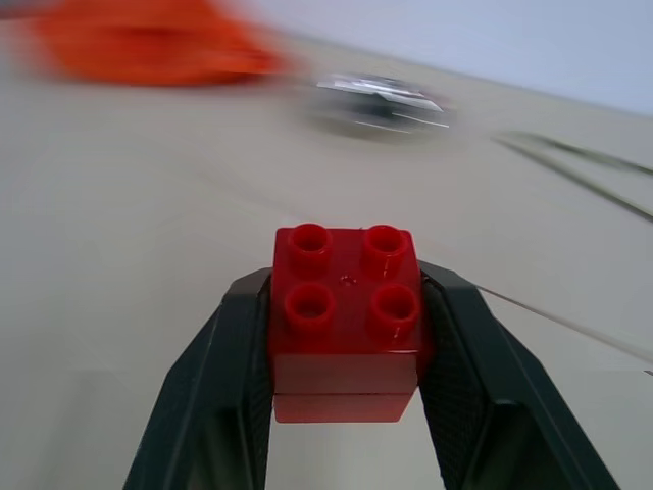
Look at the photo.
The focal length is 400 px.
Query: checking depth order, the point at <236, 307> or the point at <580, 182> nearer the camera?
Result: The point at <236, 307>.
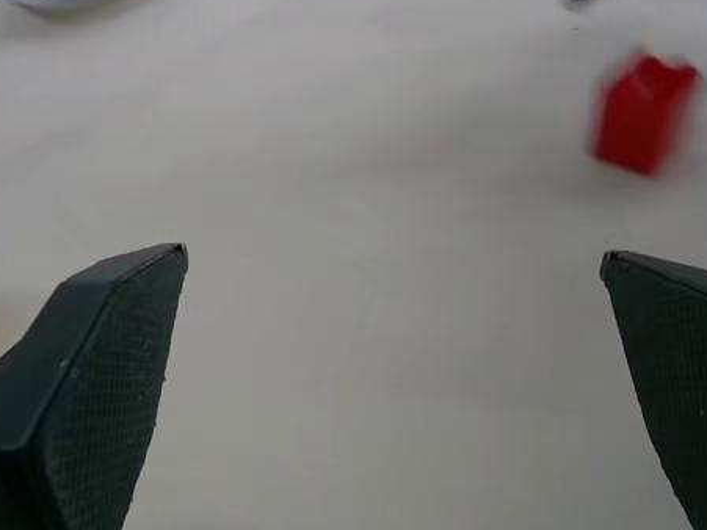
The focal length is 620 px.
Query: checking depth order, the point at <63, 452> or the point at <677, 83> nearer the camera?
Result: The point at <63, 452>.
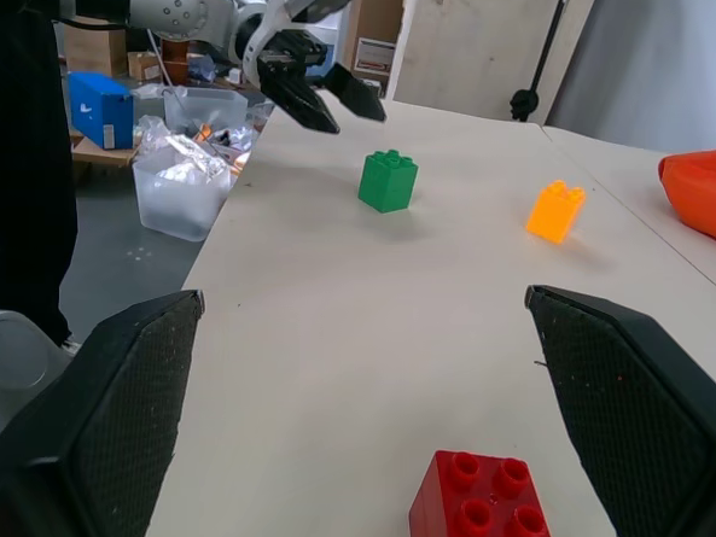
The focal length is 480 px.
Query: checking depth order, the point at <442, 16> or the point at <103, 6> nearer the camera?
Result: The point at <103, 6>.
